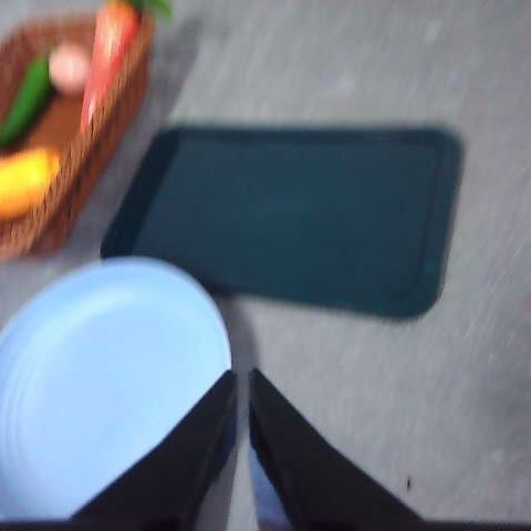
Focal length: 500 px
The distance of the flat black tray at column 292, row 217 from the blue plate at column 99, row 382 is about 0.188 meters.
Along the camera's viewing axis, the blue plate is 0.364 meters out.
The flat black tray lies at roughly 0.378 meters from the camera.
